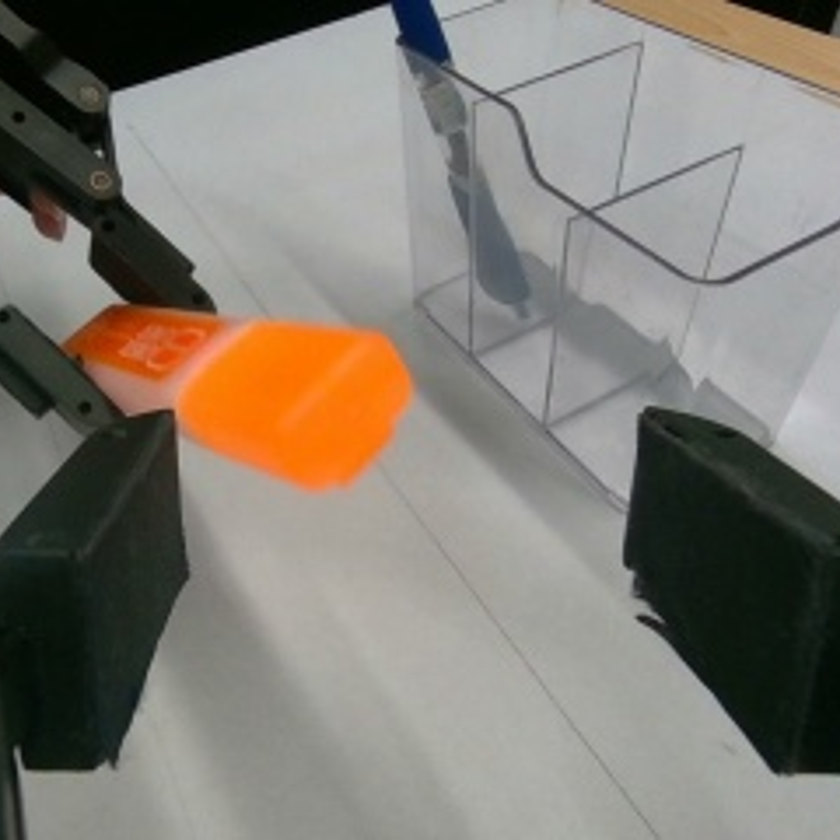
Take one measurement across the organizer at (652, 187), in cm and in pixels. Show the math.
Actual size ≈ 13.0 cm
Opposite edges: (407, 177), (823, 334)
Apparent size = √((823 - 407)² + (334 - 177)²) = 445 px
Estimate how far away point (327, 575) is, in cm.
22.0
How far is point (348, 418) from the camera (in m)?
0.121
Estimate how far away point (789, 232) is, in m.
0.200
